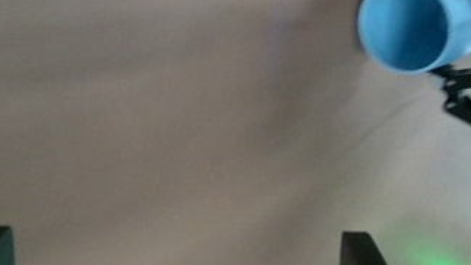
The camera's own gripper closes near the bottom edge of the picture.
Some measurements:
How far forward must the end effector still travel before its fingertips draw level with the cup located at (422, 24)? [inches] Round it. Approx. 13 inches.
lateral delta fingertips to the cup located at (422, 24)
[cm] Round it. Should be 19 centimeters to the right.
